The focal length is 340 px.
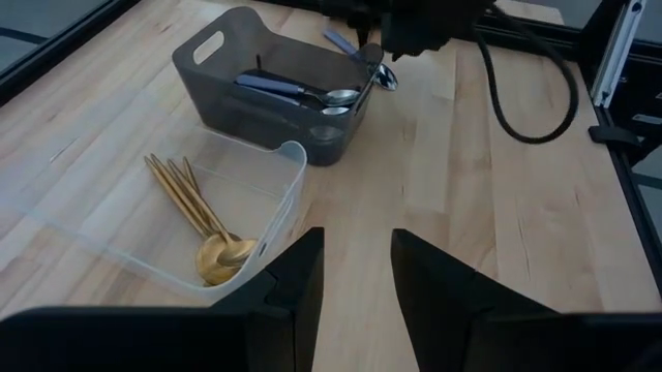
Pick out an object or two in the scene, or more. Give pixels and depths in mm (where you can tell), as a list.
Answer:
- spoon [385,75]
- dark grey tray [223,57]: 411 mm

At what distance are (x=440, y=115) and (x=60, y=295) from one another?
1.412 feet

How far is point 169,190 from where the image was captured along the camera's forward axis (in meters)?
0.314

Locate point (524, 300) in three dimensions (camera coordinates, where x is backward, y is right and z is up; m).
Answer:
(-0.063, 0.036, -0.021)

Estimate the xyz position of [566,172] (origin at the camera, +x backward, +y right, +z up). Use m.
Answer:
(-0.387, 0.272, 0.020)

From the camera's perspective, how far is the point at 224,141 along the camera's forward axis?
374mm

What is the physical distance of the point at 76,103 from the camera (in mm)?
392

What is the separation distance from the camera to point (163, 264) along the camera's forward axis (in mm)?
284

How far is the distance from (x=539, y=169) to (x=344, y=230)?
9.71 inches

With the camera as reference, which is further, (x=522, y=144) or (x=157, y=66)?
(x=157, y=66)

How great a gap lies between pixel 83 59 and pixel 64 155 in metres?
0.179

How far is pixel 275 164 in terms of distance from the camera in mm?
359

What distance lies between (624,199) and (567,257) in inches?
4.80

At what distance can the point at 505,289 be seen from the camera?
0.066 metres

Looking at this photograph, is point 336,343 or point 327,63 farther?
point 327,63

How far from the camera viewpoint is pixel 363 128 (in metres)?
0.404

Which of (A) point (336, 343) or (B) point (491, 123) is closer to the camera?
(A) point (336, 343)

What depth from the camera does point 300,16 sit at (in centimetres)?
55.2
